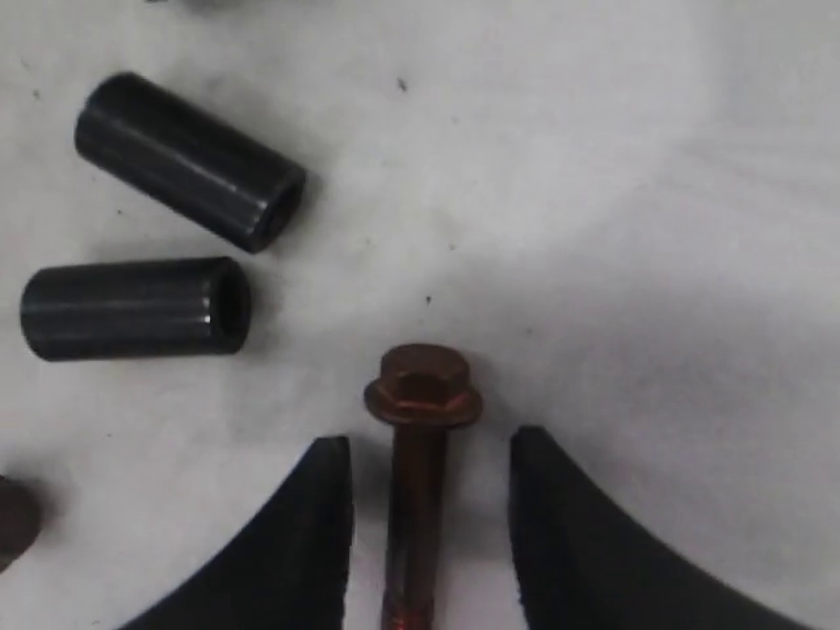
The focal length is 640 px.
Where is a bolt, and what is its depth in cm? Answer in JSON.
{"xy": [424, 397], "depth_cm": 11.0}
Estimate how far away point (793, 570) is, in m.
0.126
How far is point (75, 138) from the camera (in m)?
0.111
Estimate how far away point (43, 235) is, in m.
0.127
